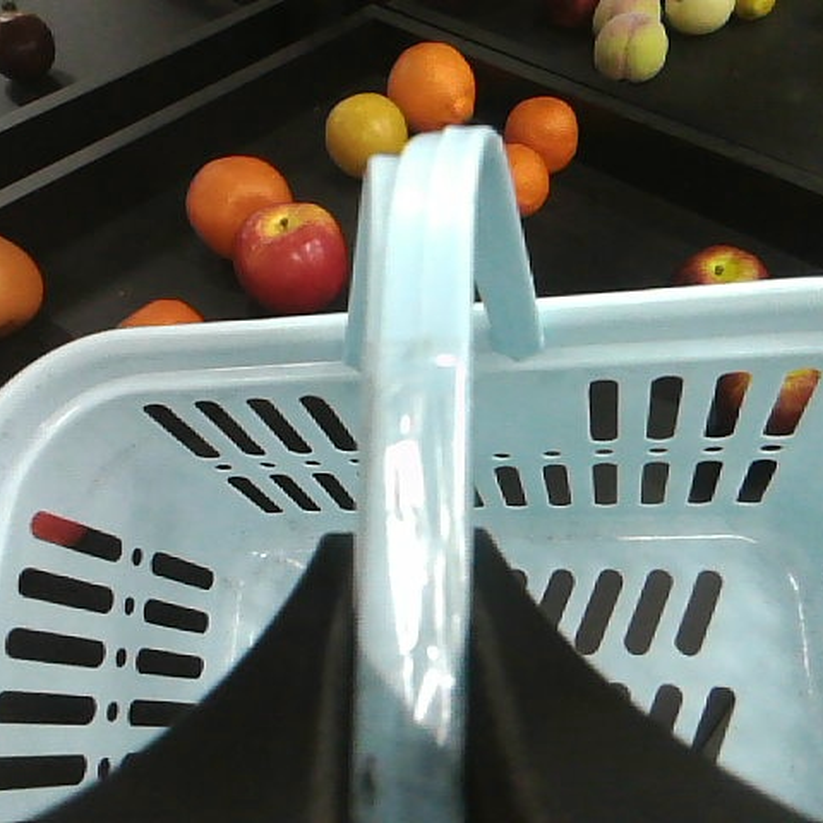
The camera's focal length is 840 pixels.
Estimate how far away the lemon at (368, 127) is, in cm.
80.9
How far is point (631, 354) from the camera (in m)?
0.220
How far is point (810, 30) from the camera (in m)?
1.046
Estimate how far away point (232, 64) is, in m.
0.981
